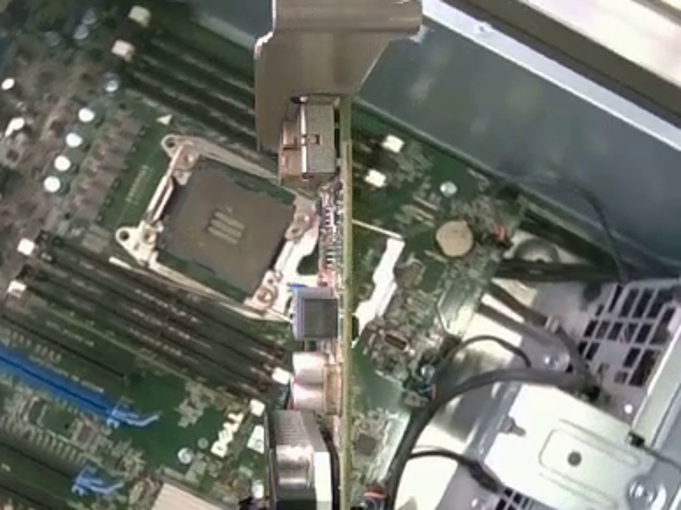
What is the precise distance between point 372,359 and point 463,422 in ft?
0.220

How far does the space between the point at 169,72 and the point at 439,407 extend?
22.9cm

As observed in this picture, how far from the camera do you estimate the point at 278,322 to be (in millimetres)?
374

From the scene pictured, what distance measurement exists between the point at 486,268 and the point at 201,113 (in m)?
0.177

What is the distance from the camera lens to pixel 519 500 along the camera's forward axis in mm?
372

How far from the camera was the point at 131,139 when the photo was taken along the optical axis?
37.1cm

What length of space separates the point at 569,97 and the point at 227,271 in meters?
0.194

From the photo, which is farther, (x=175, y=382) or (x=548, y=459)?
(x=175, y=382)

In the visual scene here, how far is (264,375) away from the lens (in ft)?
1.209

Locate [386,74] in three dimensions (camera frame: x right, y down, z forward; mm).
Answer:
(21, -83, 336)

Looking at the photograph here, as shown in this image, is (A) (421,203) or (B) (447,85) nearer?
(B) (447,85)

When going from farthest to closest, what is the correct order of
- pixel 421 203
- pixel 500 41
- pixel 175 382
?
1. pixel 421 203
2. pixel 175 382
3. pixel 500 41

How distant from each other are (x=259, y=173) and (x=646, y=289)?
0.209 metres

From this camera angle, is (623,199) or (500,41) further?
(623,199)

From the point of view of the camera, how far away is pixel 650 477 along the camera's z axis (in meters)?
0.312

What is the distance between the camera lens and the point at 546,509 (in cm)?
34.3

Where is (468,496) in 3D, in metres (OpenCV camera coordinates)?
(0.074, 0.140, 0.398)

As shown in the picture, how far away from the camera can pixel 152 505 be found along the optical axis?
0.359 metres

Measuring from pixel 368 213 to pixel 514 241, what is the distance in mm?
89

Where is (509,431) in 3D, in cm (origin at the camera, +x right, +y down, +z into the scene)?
(7.4, 7.8, 30.6)

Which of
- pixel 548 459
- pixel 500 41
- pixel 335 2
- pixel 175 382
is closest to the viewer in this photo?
pixel 335 2

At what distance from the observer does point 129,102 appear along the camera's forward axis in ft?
1.222

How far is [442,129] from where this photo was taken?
36.6 centimetres
